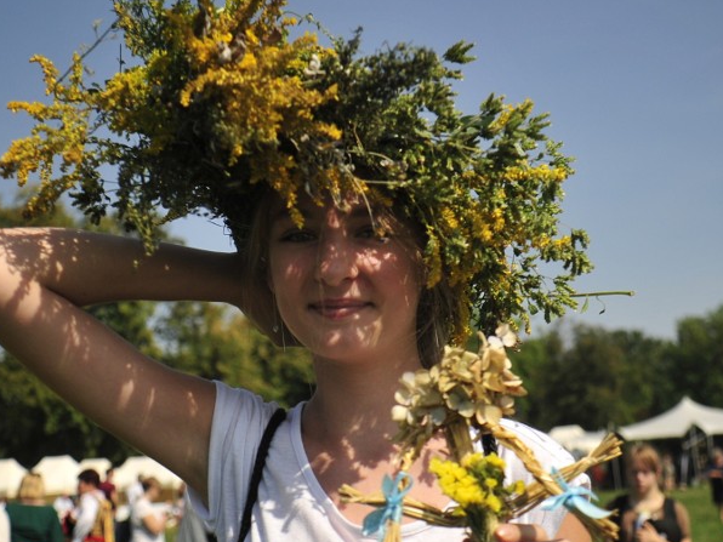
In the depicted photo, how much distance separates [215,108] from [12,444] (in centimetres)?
4132

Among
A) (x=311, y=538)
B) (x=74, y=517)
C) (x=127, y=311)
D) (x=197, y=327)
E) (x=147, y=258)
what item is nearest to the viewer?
(x=311, y=538)

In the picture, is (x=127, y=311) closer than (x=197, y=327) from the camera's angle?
Yes

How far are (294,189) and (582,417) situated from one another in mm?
65503

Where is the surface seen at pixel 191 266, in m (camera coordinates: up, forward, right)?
(0.01, 2.38, -0.48)

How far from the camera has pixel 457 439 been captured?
5.48 ft

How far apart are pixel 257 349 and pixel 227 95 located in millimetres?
42119

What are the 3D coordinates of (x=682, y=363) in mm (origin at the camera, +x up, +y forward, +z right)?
(-8792, 78596, 30610)

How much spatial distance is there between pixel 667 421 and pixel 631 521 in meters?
35.5

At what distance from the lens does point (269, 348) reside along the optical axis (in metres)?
43.5

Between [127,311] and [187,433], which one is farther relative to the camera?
[127,311]

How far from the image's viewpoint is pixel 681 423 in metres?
38.7

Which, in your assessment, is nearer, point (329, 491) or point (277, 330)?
point (329, 491)

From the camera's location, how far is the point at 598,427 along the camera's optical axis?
62.8 meters

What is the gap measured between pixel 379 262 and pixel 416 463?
1.69 ft

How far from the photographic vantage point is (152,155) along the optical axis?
6.60 feet

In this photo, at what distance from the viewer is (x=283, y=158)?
1.94m

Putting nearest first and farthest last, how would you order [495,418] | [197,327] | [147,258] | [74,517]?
[495,418] < [147,258] < [74,517] < [197,327]

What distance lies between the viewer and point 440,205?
6.57 feet

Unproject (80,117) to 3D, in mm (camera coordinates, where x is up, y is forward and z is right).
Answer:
(373, 2048, -679)

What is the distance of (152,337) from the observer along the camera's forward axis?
37698 mm

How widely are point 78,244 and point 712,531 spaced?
19.1 meters

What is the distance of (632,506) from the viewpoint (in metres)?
6.51
